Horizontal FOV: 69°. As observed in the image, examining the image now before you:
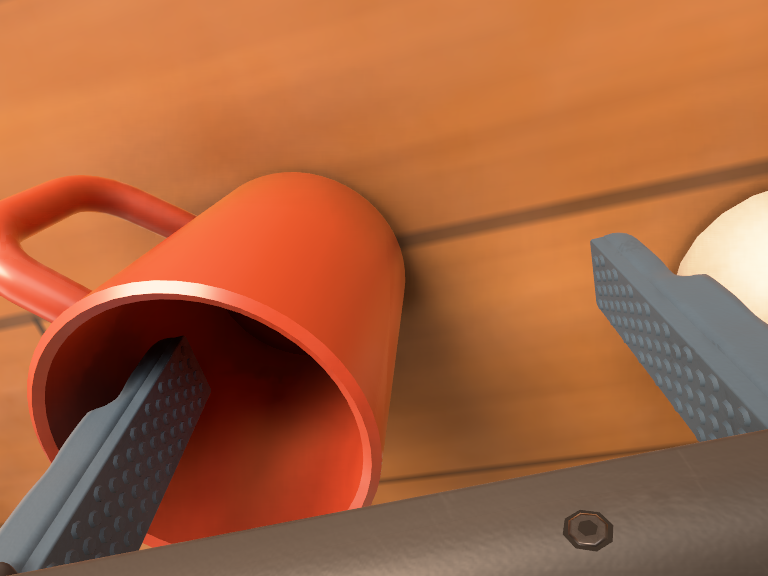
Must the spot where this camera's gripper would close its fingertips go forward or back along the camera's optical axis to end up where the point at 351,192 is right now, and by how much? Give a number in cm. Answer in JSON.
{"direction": "forward", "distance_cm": 3.2}

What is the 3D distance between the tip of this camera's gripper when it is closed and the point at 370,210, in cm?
4.7

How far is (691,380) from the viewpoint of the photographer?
98mm

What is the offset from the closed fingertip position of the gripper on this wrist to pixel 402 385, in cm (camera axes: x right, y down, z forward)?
(0.6, 3.1, 7.5)

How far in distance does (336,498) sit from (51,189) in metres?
0.112

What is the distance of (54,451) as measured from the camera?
0.128 meters

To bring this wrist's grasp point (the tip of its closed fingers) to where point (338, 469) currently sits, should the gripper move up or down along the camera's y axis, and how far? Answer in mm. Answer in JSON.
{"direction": "down", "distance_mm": 40}

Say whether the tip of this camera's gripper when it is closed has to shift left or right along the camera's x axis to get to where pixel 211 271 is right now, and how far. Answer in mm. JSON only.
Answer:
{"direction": "left", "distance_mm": 35}

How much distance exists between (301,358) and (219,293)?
114 millimetres

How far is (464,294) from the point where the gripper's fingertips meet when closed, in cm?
6.1

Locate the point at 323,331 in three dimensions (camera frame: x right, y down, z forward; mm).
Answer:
(-12, 9, 111)

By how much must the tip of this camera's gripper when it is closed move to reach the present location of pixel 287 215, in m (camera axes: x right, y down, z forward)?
(-0.027, -0.028, -0.006)

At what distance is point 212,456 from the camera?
0.541ft

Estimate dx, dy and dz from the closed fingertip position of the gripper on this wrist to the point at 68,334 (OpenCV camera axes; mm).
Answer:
(-66, 1, -39)

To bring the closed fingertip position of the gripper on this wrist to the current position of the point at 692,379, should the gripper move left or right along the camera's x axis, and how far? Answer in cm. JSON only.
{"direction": "right", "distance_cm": 5.3}

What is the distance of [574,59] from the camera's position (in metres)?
0.168

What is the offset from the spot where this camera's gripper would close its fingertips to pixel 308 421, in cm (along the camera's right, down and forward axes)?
(-2.6, 3.5, 2.8)

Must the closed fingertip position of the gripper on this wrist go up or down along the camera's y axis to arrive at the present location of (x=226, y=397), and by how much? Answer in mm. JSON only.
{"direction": "down", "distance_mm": 28}

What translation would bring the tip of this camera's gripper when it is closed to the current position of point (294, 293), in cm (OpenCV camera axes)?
(-2.0, -0.8, -3.8)

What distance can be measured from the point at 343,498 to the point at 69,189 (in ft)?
0.371
